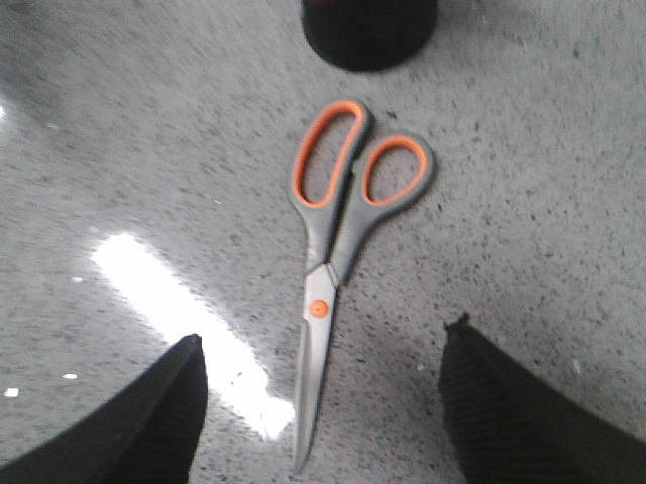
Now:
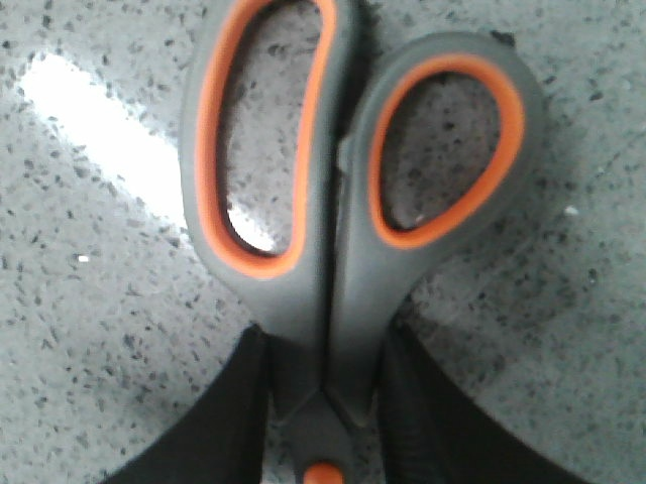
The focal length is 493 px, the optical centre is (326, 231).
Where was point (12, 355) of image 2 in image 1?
[186, 241]
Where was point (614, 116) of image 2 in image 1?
[443, 143]
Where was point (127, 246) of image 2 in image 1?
[241, 195]
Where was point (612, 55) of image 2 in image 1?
[439, 121]
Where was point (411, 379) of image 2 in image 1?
on the gripper
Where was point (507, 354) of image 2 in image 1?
[406, 244]
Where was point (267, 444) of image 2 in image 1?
on the gripper
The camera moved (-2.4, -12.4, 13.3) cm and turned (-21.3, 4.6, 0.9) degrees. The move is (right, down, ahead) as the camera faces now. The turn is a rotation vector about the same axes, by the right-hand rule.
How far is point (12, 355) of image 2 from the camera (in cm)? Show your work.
Same point in image 1: (186, 241)
Lens distortion: small
Corrected for the turn = (186, 241) rotated by (21.3, -4.6, -0.9) degrees = (130, 51)
Disparity in y = 51 - 355 = -304 px
Pixels from centre = 51 - 231 = -180 px
Depth = (focal length * move down - pixels from centre * move ahead) / disparity = (493 * (-12.4) - (-180) * 13.3) / (-304) = (-6113.2 - (-2394)) / (-304) = -3719.2 / (-304) = 12.2 cm
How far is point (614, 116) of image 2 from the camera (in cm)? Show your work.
Same point in image 1: (443, 143)
Lens distortion: small
Corrected for the turn = (443, 143) rotated by (21.3, -4.6, -0.9) degrees = (413, -69)
Disparity in x = 413 - 614 = -201 px
Pixels from centre = 413 - 326 = 87 px
Depth = (focal length * move right - pixels from centre * move ahead) / disparity = (493 * (-2.4) - 87 * 13.3) / (-201) = (-1183.2 - 1157.1) / (-201) = -2340.3 / (-201) = 11.6 cm
